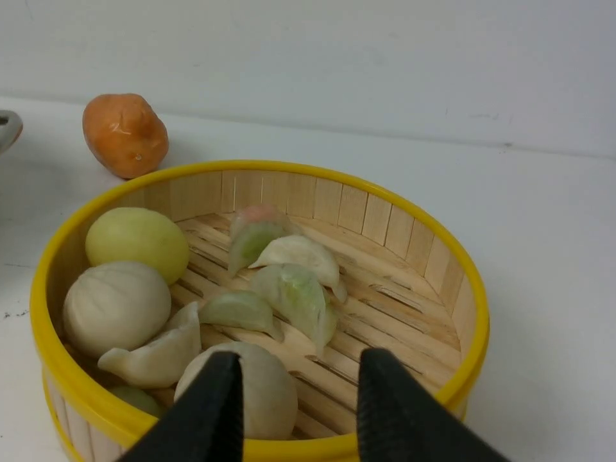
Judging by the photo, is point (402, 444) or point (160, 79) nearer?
point (402, 444)

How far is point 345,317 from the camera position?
324 mm

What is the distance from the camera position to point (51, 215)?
0.427 meters

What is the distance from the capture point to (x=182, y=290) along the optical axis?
13.10 inches

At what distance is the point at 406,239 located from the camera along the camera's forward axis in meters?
0.364

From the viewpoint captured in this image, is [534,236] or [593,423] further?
[534,236]

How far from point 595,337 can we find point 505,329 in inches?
2.18

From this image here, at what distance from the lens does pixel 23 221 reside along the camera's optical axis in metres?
0.418

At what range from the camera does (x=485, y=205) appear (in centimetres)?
49.1

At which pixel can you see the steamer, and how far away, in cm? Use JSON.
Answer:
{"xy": [348, 206], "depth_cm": 38.9}

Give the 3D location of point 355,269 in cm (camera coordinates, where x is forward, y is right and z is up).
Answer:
(35.8, 2.9, -2.3)

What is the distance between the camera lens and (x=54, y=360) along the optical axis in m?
0.227

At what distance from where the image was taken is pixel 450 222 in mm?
464

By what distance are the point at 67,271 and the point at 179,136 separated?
0.277 m

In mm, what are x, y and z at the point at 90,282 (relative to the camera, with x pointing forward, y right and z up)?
(273, -104, -24)

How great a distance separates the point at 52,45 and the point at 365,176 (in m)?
0.330

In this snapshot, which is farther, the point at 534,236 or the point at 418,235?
the point at 534,236

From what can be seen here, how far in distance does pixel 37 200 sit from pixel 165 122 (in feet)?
0.561
